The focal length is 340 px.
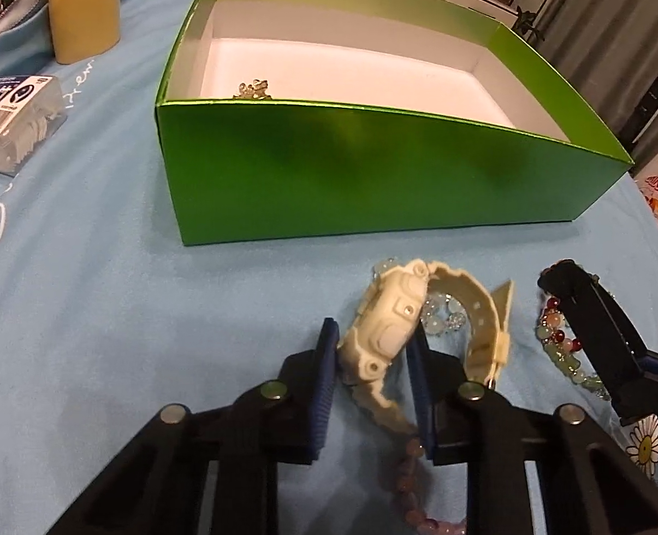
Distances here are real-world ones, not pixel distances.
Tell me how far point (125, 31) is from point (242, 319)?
0.293m

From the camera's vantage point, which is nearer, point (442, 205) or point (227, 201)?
point (227, 201)

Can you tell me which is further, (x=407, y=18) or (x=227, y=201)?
(x=407, y=18)

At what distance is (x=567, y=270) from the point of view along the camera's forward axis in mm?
106

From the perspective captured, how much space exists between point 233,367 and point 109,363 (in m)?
0.051

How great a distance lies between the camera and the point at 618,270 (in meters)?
0.202

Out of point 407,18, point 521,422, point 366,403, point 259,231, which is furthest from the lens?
point 407,18

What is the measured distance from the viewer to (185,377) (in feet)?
0.364

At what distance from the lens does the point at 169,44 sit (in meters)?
0.206

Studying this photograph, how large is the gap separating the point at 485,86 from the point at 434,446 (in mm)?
341

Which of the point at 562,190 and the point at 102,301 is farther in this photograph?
the point at 562,190

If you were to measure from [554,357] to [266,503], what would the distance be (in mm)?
165

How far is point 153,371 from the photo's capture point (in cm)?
10.9

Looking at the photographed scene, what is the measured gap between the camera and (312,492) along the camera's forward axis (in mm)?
100

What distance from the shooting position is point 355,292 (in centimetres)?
14.4

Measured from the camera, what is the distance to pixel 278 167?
0.107 metres

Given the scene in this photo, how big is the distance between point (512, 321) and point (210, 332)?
144 millimetres

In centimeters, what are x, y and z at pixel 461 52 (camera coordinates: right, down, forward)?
(12.9, -21.7, 26.9)

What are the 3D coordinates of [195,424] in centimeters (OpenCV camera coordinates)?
(-3.4, 3.9, 7.2)

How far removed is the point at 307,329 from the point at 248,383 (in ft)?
0.106

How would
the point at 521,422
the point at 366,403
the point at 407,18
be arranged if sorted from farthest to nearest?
the point at 407,18
the point at 366,403
the point at 521,422

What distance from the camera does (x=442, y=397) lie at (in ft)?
0.254

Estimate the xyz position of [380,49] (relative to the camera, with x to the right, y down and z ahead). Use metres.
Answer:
(0.043, -0.200, 0.259)
